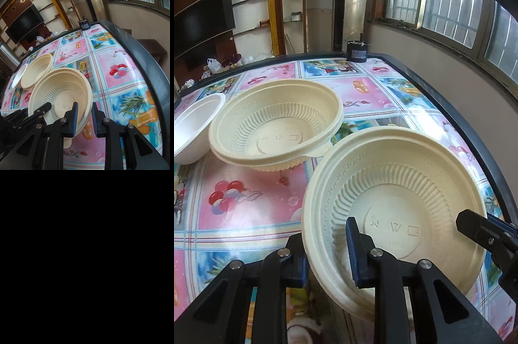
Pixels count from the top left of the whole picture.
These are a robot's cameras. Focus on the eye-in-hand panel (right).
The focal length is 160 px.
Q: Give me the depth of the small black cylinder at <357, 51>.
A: 34.8 cm.
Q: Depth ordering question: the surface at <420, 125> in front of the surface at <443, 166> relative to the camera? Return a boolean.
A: False
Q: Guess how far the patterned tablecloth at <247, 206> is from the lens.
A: 13.2 cm.
